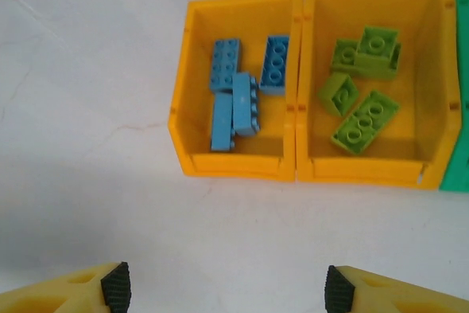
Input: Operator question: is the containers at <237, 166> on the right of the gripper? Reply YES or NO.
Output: YES
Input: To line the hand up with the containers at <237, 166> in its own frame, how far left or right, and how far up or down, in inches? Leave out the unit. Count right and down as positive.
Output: [0.4, 2.7]
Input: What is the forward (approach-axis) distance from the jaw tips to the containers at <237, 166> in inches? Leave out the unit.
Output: 8.4
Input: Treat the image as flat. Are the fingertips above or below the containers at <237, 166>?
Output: below
